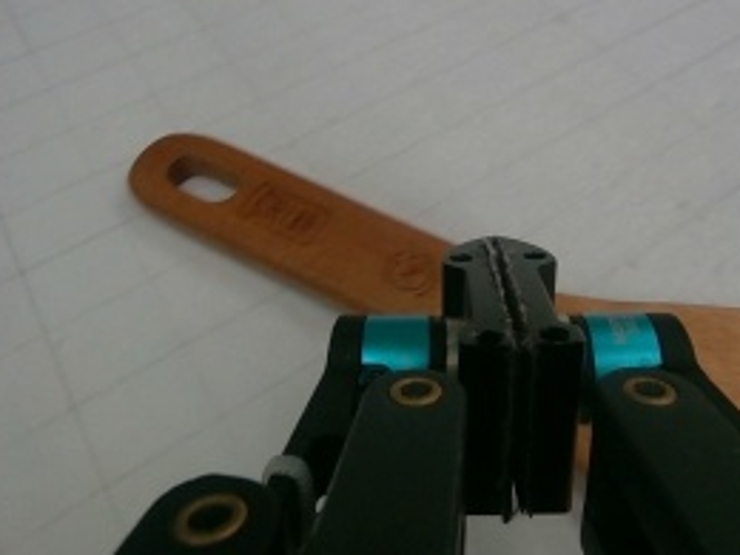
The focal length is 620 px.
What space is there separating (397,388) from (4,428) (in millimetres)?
104

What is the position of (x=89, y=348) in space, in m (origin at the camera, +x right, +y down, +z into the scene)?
(-0.061, 0.016, 0.142)

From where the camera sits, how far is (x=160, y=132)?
6.89 inches

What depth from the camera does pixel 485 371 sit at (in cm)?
7.2

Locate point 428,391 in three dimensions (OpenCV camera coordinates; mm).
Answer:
(7, 13, 68)

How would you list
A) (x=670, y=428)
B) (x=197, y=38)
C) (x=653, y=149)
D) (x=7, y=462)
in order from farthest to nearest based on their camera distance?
(x=197, y=38)
(x=653, y=149)
(x=7, y=462)
(x=670, y=428)

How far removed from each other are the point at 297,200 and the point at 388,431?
0.322 ft

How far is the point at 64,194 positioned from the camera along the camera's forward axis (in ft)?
0.54

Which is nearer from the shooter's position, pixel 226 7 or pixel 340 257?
pixel 340 257

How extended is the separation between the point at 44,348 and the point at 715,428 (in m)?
0.14

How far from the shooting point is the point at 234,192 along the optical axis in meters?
0.15

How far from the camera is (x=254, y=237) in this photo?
14.7 cm

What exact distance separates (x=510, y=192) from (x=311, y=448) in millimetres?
104

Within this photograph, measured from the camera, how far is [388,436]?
6.0cm

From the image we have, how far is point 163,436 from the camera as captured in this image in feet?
0.43

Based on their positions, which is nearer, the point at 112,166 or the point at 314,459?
the point at 314,459

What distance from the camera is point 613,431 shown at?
0.06 meters

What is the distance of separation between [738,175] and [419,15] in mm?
106

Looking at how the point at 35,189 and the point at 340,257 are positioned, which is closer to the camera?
the point at 340,257

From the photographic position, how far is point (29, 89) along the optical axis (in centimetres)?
18.8

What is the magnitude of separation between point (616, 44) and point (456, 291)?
0.437 ft

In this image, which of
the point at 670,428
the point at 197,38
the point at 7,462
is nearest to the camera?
the point at 670,428

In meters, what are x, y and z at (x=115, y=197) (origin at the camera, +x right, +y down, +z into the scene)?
(-0.064, -0.020, 0.164)
